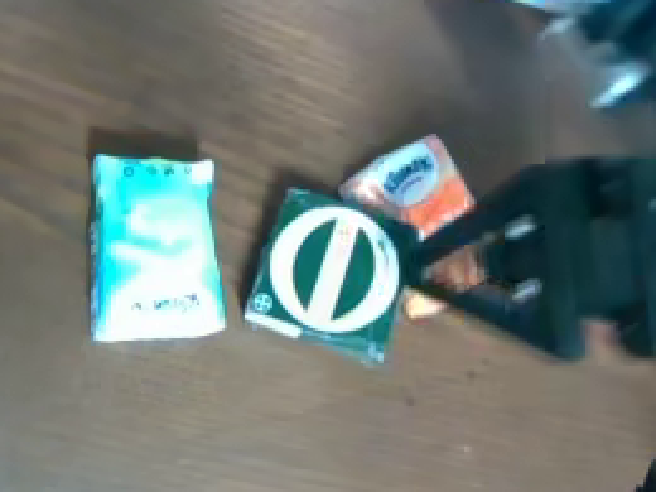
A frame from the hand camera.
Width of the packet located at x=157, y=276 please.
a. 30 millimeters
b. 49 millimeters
b. 49 millimeters
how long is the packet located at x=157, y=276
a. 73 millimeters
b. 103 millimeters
a. 73 millimeters
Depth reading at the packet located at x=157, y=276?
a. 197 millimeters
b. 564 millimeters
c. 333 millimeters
c. 333 millimeters
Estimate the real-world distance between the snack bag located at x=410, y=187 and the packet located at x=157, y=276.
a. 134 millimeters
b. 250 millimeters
a. 134 millimeters
